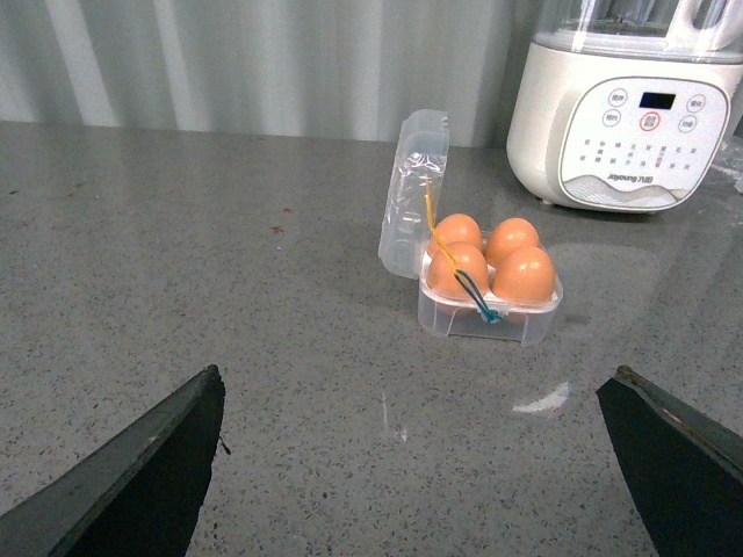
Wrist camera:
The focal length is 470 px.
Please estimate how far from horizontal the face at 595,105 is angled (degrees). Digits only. 88
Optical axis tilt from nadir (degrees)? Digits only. 58
